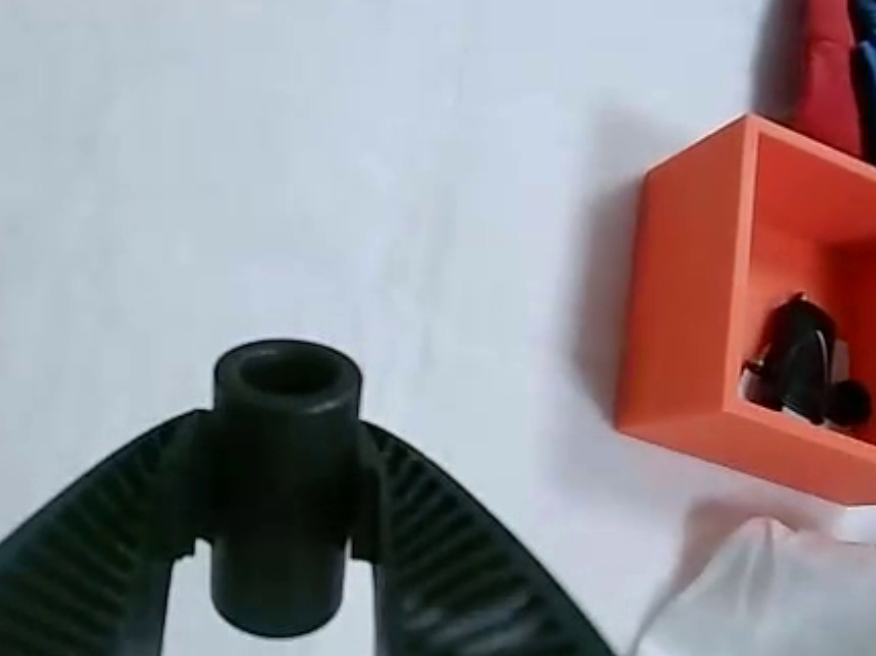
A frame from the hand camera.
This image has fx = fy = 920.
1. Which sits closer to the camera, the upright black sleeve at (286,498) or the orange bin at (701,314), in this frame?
The upright black sleeve.
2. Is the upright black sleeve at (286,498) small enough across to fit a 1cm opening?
No.
